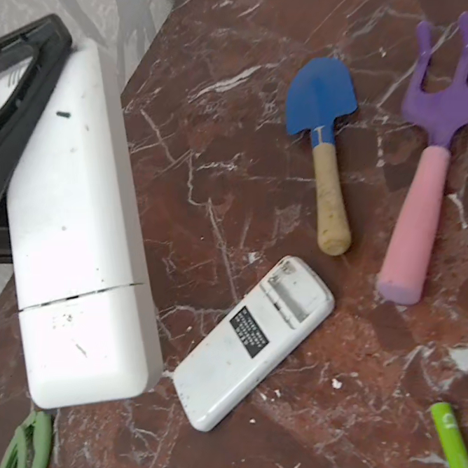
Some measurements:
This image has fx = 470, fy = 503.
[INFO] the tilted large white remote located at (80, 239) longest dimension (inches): 4.5
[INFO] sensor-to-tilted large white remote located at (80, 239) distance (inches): 6.9
